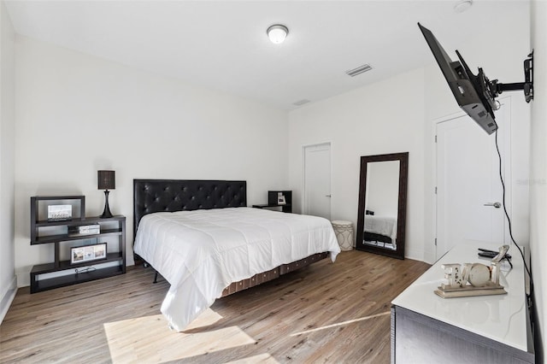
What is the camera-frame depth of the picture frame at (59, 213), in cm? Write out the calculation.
Edge pixels: (47, 212), (72, 212)
Physical size across the line of sight ≈ 28.4 cm
Apparent size = 72 - 47 = 25 px
Focal length ≈ 240 px
Depth = focal length × physical size / apparent size = 240 × 28.4 / 25 = 272.6 cm
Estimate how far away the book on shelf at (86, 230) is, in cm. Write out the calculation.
Edge pixels: (67, 231), (100, 228)
Physical size across the line of sight ≈ 39.5 cm
Apparent size = √((100 - 67)² + (231 - 228)²) = 33 px
Depth = focal length × physical size / apparent size = 240 × 39.5 / 33 = 287.3 cm
